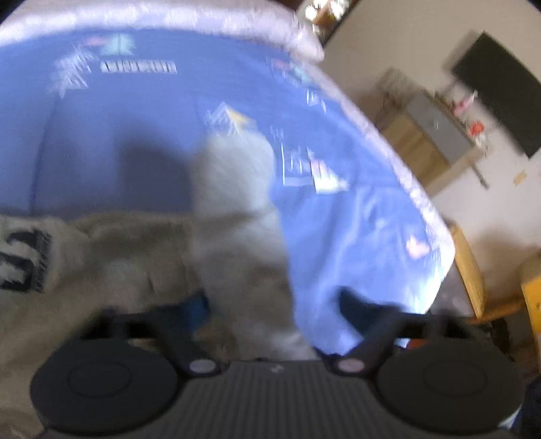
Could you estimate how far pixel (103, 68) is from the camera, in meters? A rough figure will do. That's 0.33 m.
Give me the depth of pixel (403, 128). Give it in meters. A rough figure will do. The camera is 1.12 m from pixel (403, 128).
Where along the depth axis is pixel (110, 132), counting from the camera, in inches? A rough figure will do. It's about 11 in away.
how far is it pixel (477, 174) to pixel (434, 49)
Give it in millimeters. Roughly 841 mm in a straight line.
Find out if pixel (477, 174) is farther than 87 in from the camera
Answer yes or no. no
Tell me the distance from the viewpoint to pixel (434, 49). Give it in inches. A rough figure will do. It's roughly 41 in from the lens.
